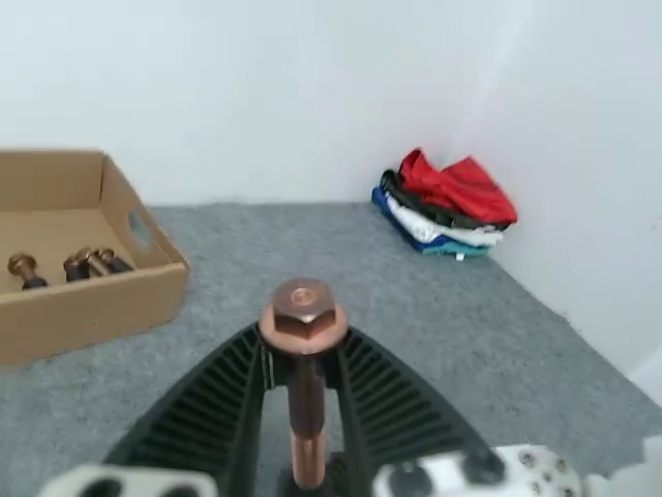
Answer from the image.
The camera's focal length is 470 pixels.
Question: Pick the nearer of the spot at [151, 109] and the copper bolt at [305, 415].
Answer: Checking the spot at [151, 109] against the copper bolt at [305, 415], the one with less depth is the copper bolt at [305, 415].

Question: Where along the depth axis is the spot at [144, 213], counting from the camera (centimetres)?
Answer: The depth of the spot at [144, 213] is 43.2 centimetres.

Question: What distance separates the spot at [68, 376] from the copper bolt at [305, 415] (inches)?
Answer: The distance from the spot at [68, 376] to the copper bolt at [305, 415] is 11.3 inches.

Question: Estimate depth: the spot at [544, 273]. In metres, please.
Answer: The spot at [544, 273] has a depth from the camera of 0.693 metres.

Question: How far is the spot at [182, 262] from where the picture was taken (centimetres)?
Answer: The spot at [182, 262] appears at a camera distance of 38.9 centimetres.

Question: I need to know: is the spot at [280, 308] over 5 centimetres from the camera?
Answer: yes

